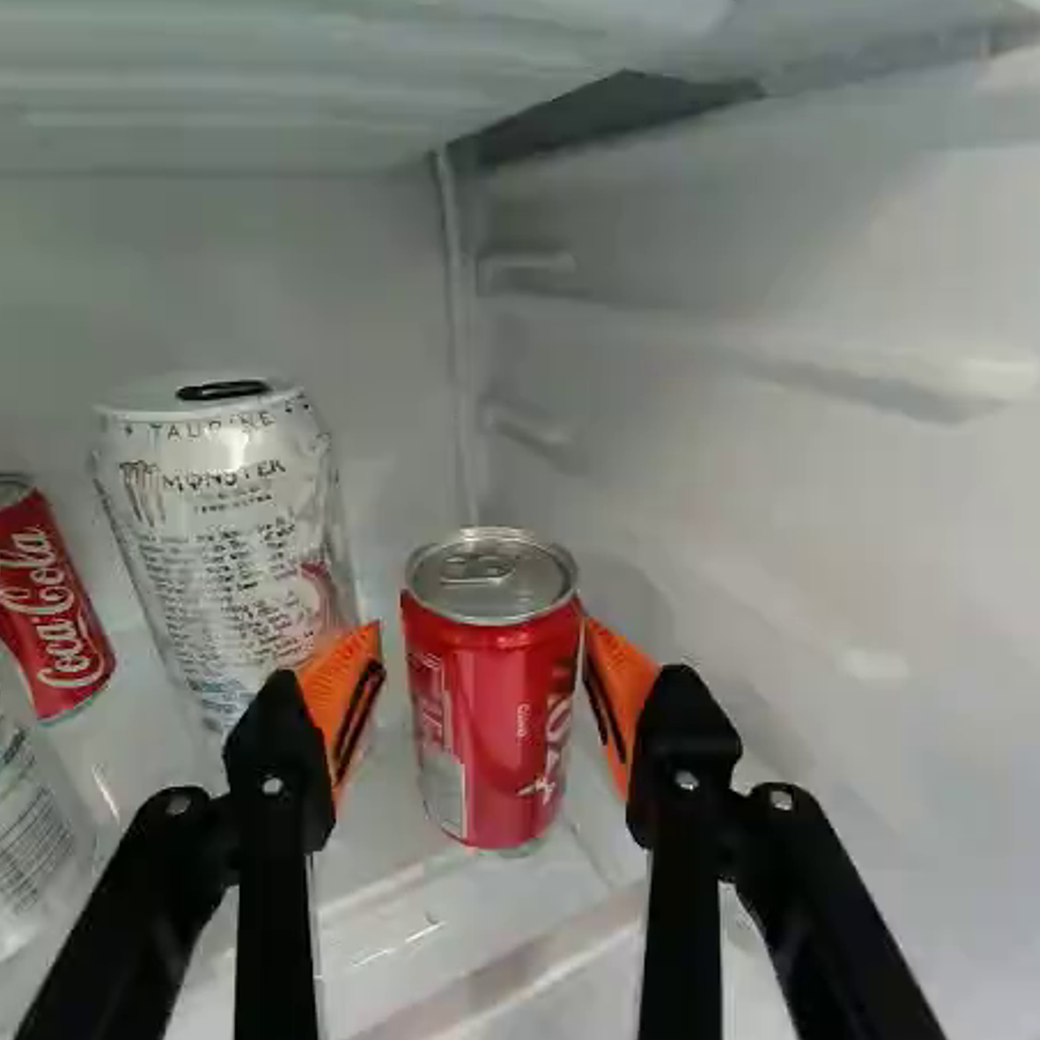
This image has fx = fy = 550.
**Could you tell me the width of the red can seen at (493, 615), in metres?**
approximately 0.051 m

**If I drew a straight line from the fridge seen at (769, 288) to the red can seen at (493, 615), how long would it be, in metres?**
approximately 0.133 m

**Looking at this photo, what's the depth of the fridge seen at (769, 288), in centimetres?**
approximately 17.0 cm

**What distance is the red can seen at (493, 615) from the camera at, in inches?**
approximately 6.1 in

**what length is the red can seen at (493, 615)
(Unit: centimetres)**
approximately 11.0 cm

